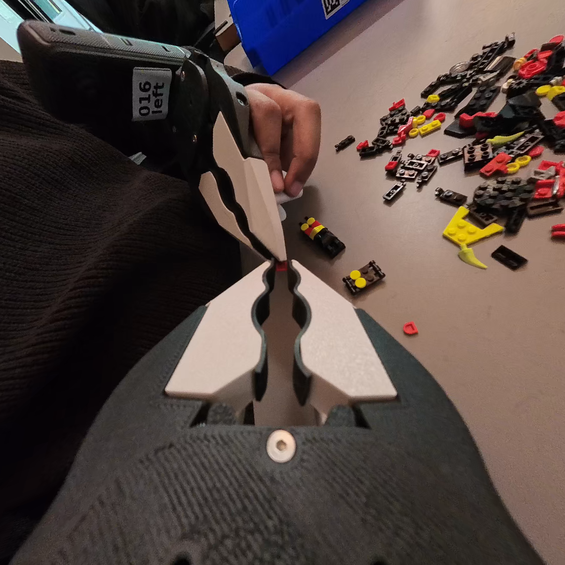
Would the point at (494, 423) be more than 5.4 cm from the camera in this shot?
Answer: Yes.
Would the point at (149, 252) be more than 8 cm from the camera in this shot?
Answer: Yes.
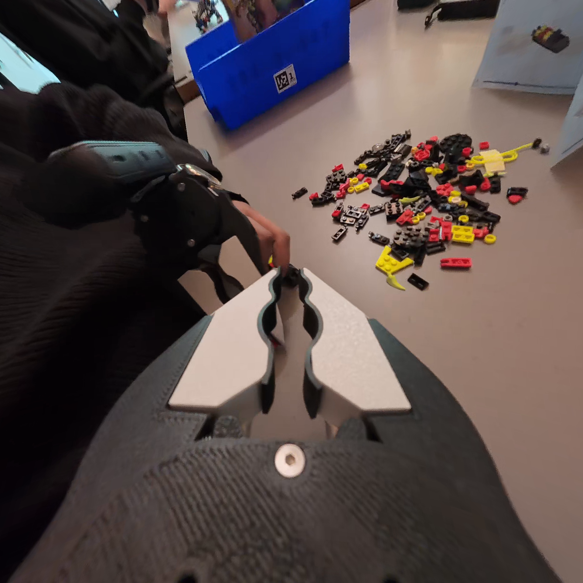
Would the point at (455, 334) be more than 30 cm from the camera in this shot?
Answer: No.
Would the point at (199, 74) be more than 94 cm from the camera in this shot?
Answer: No.
